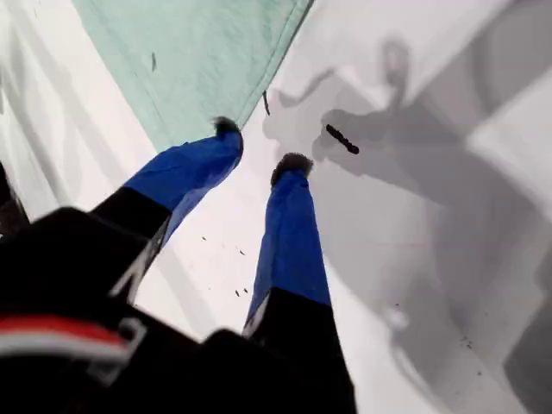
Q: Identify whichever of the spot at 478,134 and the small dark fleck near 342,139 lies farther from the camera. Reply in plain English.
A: My answer is the small dark fleck near 342,139.
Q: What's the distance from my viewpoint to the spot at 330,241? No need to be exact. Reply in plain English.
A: 177 mm or so.
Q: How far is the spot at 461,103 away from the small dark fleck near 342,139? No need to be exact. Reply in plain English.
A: I get 44 mm.
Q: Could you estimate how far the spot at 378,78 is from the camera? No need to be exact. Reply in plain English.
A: It's 133 mm away.
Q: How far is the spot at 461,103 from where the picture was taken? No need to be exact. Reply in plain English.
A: About 117 mm from the camera.
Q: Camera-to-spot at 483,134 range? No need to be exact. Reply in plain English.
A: That's 116 mm.
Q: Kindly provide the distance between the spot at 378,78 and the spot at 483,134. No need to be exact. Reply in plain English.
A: ~36 mm
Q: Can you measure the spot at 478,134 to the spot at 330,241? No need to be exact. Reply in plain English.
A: Best guess: 76 mm.
